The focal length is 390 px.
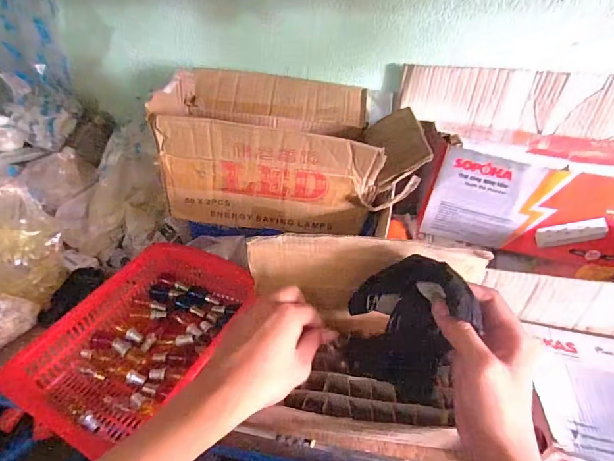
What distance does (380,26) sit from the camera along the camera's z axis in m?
0.589

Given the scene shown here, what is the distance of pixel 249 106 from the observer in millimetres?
576

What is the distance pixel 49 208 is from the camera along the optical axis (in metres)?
0.640

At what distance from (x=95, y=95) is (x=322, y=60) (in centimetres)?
43.0

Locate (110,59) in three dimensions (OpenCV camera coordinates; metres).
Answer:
(-0.348, -0.300, 0.686)

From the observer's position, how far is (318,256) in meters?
0.418

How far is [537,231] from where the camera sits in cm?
53.9

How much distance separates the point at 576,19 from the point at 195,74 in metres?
0.518

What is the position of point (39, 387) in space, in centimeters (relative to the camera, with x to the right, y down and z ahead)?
(-32.7, 19.2, 45.0)

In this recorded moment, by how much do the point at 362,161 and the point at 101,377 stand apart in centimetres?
42.0

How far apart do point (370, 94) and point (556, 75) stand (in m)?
0.250

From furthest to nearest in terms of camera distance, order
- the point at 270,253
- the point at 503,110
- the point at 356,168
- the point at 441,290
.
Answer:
the point at 503,110, the point at 356,168, the point at 270,253, the point at 441,290

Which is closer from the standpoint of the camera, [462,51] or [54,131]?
[462,51]

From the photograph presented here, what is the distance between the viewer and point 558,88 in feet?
1.916

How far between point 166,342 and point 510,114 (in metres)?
0.598

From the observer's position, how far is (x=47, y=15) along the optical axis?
637 millimetres

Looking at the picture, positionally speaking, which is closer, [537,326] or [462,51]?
[537,326]

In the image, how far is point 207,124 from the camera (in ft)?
1.502

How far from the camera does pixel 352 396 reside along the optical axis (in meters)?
0.445

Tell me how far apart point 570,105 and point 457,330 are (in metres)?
0.438

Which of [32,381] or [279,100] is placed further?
[279,100]

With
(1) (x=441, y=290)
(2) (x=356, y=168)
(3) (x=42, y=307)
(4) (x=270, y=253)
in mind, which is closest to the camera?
(1) (x=441, y=290)

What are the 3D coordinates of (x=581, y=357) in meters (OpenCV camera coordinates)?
(0.288, 0.135, 0.429)
